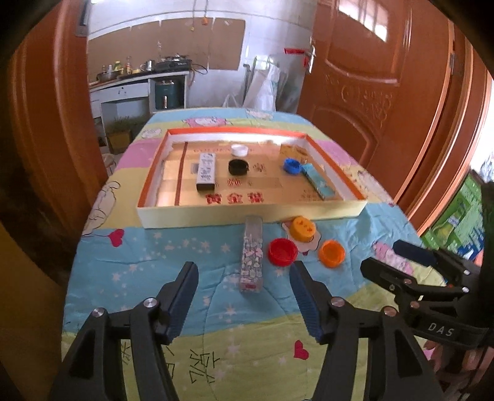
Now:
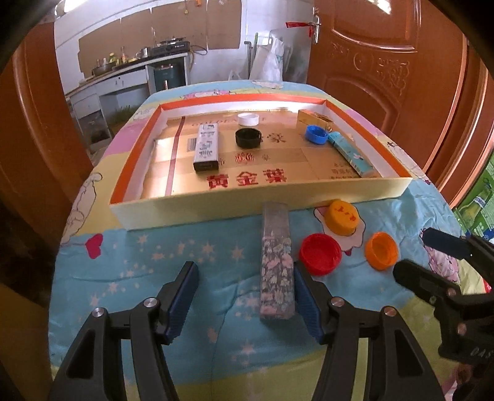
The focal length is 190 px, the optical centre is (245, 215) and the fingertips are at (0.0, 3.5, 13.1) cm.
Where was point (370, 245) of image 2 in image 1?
[321, 249]
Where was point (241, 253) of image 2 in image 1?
[228, 248]
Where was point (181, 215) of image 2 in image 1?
[186, 220]
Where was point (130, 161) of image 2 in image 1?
[149, 176]
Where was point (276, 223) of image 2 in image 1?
[253, 230]
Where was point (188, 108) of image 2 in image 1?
[190, 135]
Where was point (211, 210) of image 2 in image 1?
[208, 219]
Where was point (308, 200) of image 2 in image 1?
[278, 216]
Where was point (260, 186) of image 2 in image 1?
[244, 204]
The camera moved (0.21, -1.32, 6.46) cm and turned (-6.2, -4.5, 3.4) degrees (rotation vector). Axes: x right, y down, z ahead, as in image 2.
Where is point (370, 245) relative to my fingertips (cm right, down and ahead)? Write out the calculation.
Same point in image 1: (321, 249)
Lens distortion: too large to triangulate
Depth by eye: about 12.4 cm
Right of the camera: about 9.8 cm
Down from the camera: about 2.3 cm
From the fingertips = (right, down, depth) - fingertips = (9.8, 2.3, 12.4) - (0.0, 3.5, 13.1) = (9.8, -1.2, -0.7) cm
Would closing now pinch that exact spot? no
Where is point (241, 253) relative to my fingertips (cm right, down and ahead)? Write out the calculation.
Same point in image 1: (228, 248)
Lens distortion: small
Corrected for the turn = (228, 248) rotated by (6.2, 4.5, -3.4) degrees = (244, 228)
Parallax in y = 228 - 253 = -25 px
Pixels from centre = 228 - 215 = 13 px
Depth = (focal length * move down - pixels from centre * move ahead) / parallax = (190 * (-1.32) - 13 * 6.46) / (-25) = (-250.8 - 83.98) / (-25) = -334.78 / (-25) = 13.4 cm
Right of the camera = (x - centre x) * depth / focal length = (241 - 245) * 13.4 / 190 = -0.3 cm
Down from the camera = (y - centre y) * depth / focal length = (253 - 215) * 13.4 / 190 = 2.7 cm
From the fingertips = (right, down, depth) - fingertips = (-0.3, 2.7, 13.4) - (0.0, 3.5, 13.1) = (-0.3, -0.8, 0.3) cm
Would closing now pinch that exact spot? maybe
